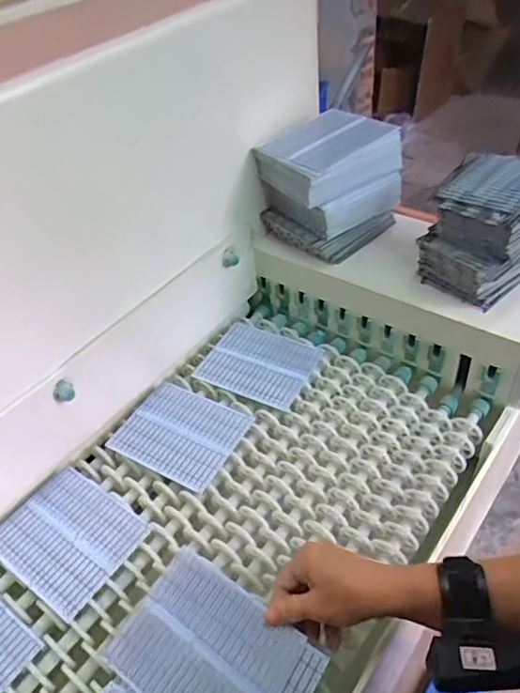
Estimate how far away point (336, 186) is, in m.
0.711
